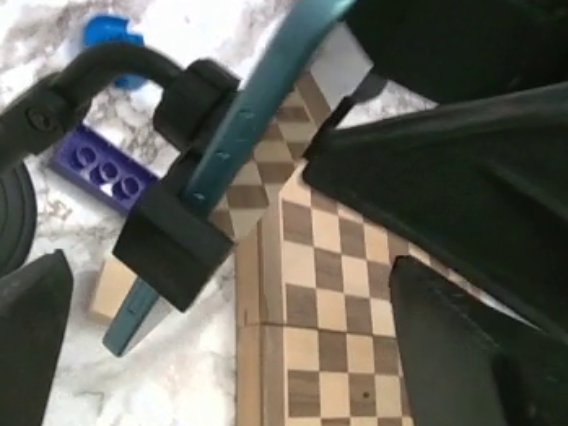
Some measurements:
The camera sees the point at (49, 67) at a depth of 37.0 centimetres.
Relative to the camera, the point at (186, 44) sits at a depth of 45.5 centimetres.
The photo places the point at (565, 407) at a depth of 7.0 centimetres.
